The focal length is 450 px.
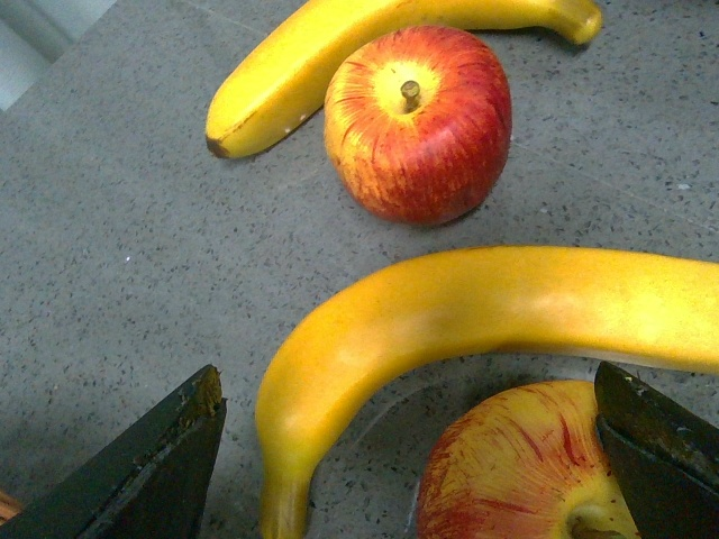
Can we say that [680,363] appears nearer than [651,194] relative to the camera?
Yes

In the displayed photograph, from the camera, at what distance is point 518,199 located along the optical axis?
0.193 metres

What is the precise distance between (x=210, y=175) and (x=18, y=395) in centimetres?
14.9

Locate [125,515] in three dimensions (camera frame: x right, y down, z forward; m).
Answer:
(-0.035, 0.036, 0.067)

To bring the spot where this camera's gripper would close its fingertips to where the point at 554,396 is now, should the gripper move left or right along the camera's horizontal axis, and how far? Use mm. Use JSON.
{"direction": "right", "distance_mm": 37}

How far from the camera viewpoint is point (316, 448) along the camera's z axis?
0.502ft

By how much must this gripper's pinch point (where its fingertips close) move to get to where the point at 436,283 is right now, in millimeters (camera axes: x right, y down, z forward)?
(17, -19, 48)

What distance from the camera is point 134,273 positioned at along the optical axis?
0.775ft

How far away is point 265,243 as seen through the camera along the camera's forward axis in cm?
22.1

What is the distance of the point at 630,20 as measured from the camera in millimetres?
213

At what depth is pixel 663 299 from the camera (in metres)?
0.131

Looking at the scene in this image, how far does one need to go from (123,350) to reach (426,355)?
154 mm

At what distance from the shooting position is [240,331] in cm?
20.6

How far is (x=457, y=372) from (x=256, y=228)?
121mm

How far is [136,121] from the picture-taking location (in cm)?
28.8

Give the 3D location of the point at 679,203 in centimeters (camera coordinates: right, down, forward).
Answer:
(12.6, -2.9, 17.4)

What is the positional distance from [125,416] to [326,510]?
105 millimetres

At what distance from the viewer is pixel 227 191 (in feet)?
0.793

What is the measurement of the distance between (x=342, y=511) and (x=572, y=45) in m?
0.233

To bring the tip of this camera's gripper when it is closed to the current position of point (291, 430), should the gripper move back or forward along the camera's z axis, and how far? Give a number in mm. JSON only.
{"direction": "forward", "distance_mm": 50}

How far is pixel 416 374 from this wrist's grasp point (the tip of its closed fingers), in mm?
78

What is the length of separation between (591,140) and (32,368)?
29.3 centimetres

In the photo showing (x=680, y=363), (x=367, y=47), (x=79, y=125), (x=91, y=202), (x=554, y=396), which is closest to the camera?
(x=554, y=396)

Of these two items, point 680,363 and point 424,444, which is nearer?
point 680,363

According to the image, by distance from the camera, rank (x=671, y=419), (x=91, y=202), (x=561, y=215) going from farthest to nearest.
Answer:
(x=91, y=202) → (x=561, y=215) → (x=671, y=419)

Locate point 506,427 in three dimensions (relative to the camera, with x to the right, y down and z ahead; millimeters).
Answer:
(34, 34, 102)
